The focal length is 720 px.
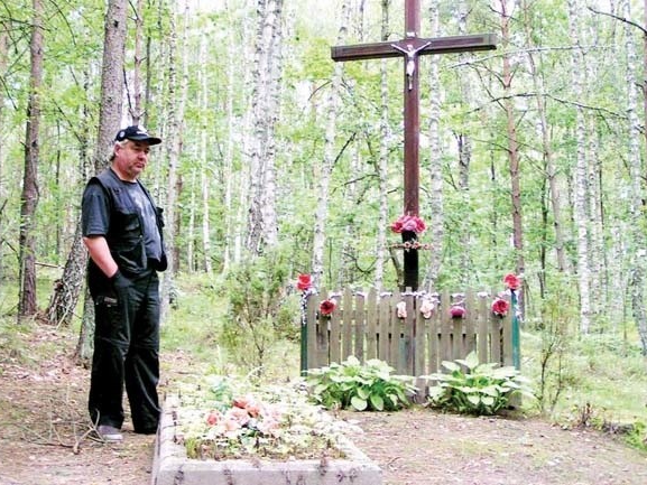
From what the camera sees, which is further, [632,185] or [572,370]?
[632,185]

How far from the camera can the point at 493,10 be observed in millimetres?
16368

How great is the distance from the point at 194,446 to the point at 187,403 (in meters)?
0.97

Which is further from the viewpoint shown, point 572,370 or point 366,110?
point 366,110

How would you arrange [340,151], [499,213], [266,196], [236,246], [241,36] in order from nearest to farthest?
[266,196], [340,151], [499,213], [236,246], [241,36]

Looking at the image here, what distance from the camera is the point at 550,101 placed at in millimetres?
20749

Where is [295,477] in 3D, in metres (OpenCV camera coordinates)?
(-0.11, 0.94, 2.89)

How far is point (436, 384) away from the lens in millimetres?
6448

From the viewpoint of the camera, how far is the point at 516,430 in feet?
18.3

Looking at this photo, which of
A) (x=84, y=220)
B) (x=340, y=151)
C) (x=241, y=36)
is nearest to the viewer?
(x=84, y=220)

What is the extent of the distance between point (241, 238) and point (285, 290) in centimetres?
1843

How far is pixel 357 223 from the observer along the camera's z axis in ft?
50.0

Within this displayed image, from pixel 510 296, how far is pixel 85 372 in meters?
4.10

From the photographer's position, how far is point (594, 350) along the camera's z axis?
41.7 feet

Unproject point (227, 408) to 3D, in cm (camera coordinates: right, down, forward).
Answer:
(-48, 83, 362)

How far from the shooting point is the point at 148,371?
4.73 m

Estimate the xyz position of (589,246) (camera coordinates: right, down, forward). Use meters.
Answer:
(7.26, 0.12, 19.81)

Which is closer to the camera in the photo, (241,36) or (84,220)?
(84,220)

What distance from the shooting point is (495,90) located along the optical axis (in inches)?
964

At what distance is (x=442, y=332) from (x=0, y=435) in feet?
12.1

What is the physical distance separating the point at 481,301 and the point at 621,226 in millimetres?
15804

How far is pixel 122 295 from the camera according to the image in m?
4.45

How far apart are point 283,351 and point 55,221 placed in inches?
465
